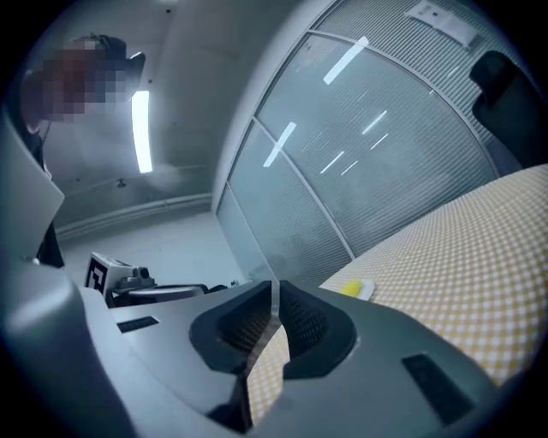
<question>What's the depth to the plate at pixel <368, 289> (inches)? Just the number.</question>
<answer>11.6</answer>
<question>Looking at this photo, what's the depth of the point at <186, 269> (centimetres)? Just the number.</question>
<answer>206.1</answer>
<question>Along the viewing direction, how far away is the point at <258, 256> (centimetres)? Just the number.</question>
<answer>173.7</answer>
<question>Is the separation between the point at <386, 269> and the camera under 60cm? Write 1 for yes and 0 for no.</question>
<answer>1</answer>
